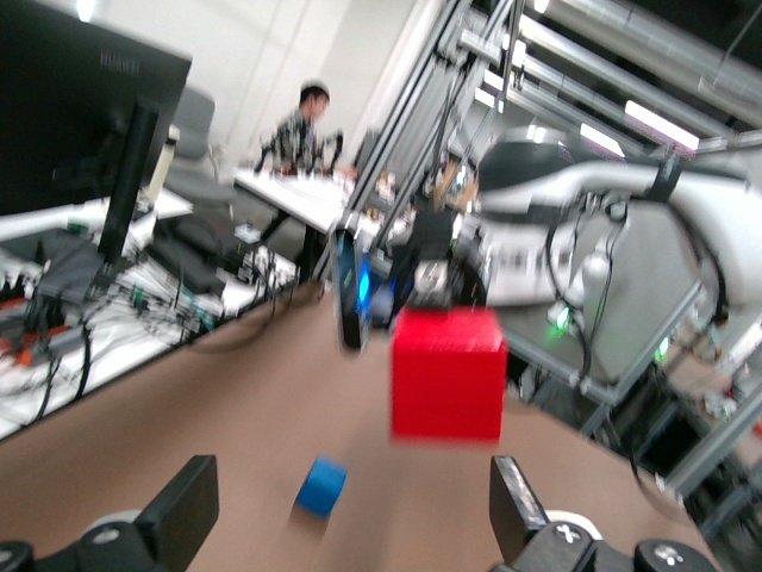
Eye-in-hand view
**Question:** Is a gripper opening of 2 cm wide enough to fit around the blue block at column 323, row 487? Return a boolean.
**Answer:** false

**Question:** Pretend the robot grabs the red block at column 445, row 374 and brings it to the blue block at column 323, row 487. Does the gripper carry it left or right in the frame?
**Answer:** left

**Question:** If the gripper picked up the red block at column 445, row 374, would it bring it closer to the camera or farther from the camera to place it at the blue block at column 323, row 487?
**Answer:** farther

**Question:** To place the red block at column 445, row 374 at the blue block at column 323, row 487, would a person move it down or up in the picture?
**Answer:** down

